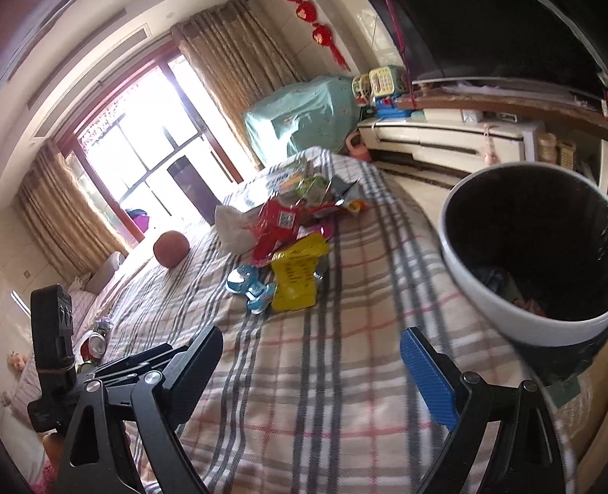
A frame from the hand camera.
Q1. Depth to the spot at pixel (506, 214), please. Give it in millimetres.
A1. That's 190 millimetres.

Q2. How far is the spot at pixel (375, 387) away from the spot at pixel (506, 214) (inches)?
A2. Straight line: 9.1 inches.

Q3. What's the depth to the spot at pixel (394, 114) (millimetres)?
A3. The camera is 1186 millimetres from the spot at pixel (394, 114).

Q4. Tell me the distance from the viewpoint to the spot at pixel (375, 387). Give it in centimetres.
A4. Somewhere near 12.3 centimetres.

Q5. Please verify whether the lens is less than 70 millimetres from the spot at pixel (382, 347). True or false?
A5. false

